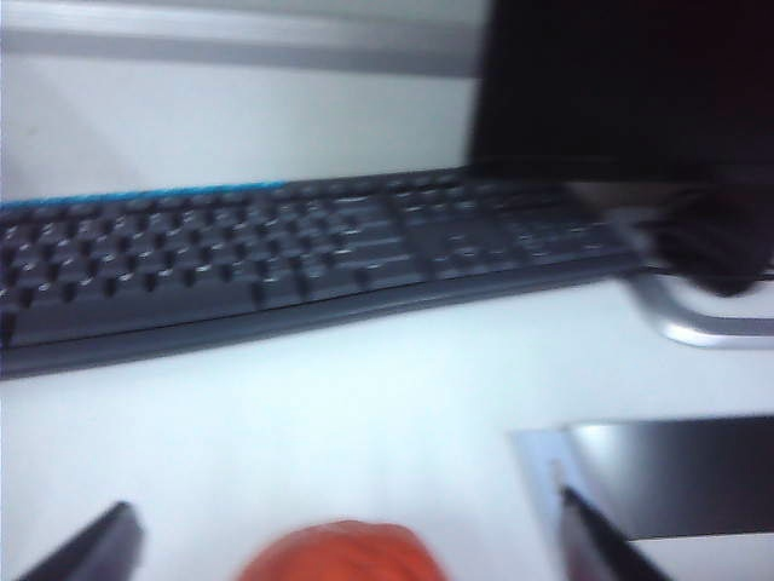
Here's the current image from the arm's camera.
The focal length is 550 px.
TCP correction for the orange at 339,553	left: 0.007 meters, down: 0.055 meters
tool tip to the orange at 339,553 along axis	0.031 meters
